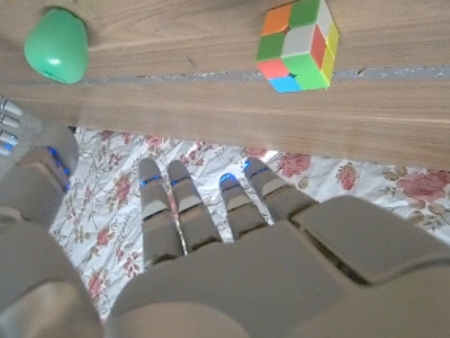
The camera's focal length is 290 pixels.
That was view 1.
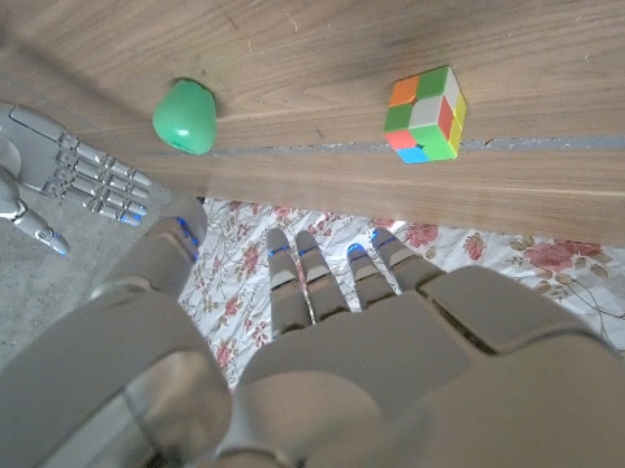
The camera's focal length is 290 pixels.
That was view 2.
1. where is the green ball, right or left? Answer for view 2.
left
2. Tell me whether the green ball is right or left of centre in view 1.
left
